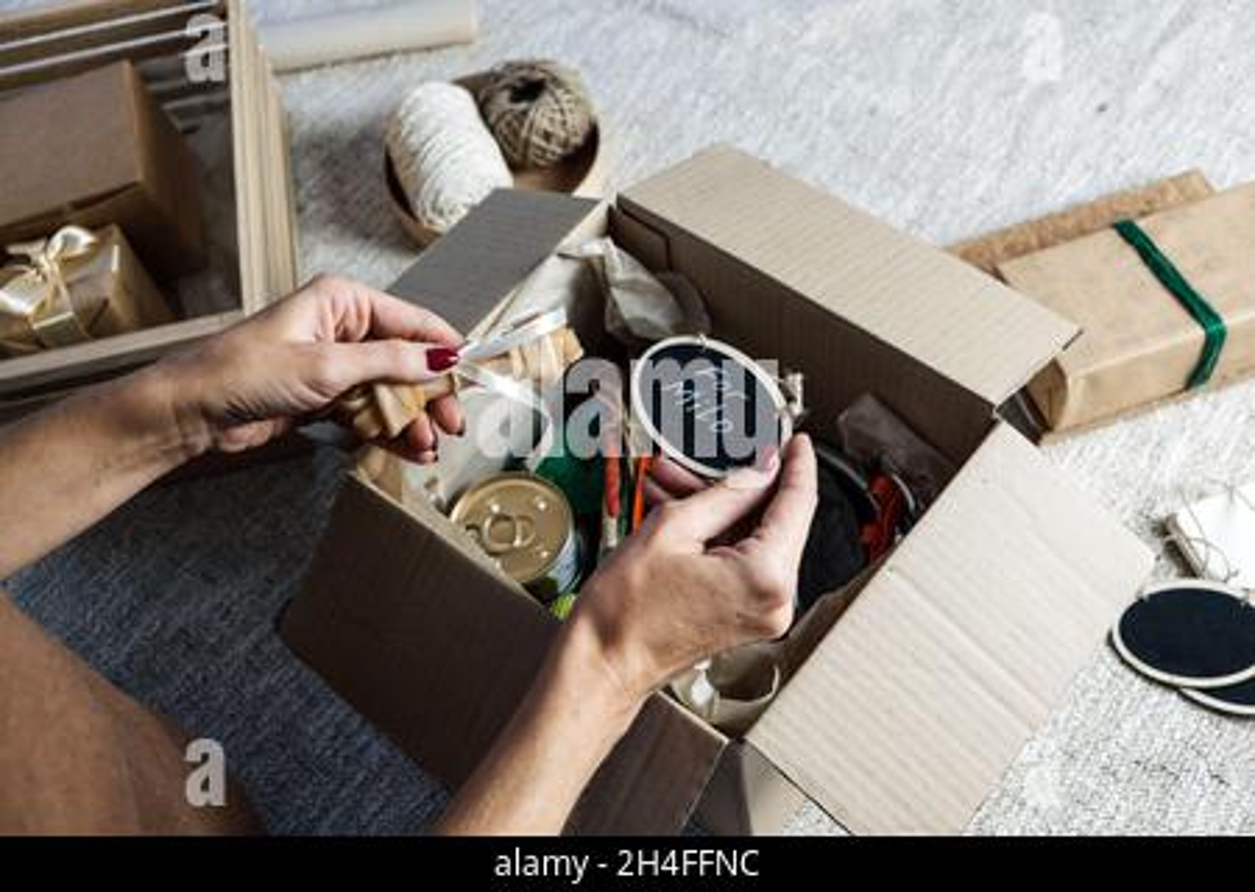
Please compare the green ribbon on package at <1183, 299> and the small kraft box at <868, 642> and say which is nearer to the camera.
The small kraft box
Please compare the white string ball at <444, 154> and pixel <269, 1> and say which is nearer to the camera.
The white string ball at <444, 154>
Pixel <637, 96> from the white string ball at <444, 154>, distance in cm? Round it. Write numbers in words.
Twenty-three centimetres
